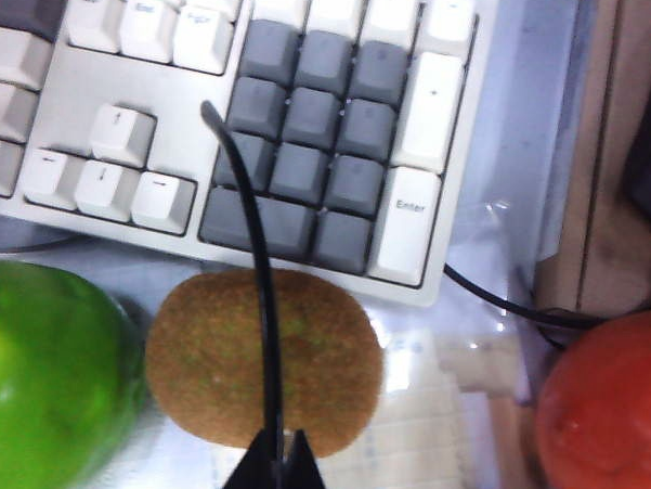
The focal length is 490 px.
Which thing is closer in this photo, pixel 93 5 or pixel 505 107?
pixel 93 5

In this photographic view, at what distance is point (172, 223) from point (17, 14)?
0.092 metres

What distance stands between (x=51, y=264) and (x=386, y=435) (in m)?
0.144

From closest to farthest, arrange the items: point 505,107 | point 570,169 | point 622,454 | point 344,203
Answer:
point 622,454 → point 344,203 → point 570,169 → point 505,107

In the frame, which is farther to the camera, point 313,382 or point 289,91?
point 289,91

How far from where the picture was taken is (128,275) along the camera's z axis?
0.193 meters

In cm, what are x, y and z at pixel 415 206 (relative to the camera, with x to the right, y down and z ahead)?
(2.9, -1.2, 15.6)

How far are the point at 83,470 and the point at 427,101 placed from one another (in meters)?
0.149

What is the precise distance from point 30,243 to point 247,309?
0.114 meters

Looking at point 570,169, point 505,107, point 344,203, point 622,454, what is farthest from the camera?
point 505,107

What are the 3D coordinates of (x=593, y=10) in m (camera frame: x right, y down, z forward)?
(0.106, -0.093, 0.196)

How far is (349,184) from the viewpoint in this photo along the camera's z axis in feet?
0.518

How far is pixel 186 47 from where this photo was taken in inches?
6.52

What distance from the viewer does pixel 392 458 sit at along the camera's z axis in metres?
0.173

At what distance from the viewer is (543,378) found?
0.181 m

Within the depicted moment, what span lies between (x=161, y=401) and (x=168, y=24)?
0.122 m

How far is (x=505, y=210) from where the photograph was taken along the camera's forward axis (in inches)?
7.80

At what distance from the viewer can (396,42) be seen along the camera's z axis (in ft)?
0.531

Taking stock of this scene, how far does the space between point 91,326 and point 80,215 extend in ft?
0.145

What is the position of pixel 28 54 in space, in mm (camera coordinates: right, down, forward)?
(-102, -65, 169)

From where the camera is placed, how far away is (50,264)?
196mm

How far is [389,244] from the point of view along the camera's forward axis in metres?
0.155

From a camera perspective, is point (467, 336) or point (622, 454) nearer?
point (622, 454)
